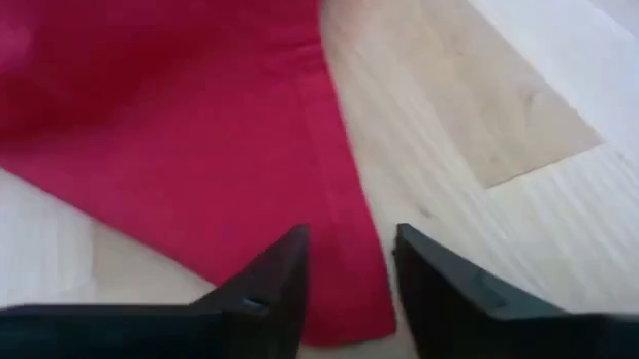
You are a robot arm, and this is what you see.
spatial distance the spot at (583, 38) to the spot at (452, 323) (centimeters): 14.4
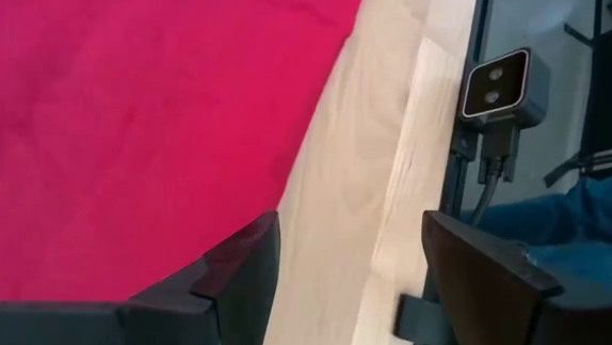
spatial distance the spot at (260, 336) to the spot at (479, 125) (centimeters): 23.3
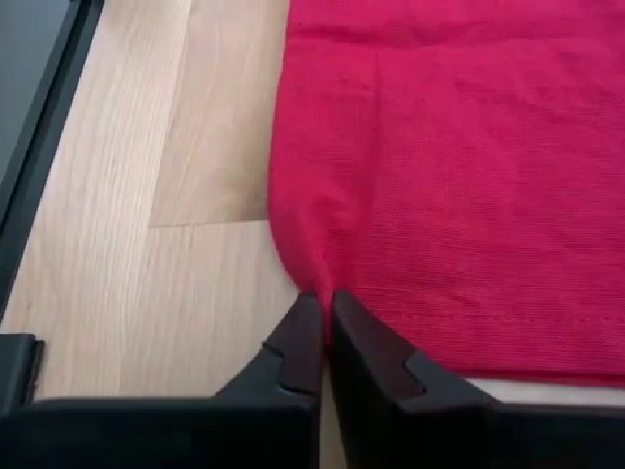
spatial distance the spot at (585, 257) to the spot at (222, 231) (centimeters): 9.9
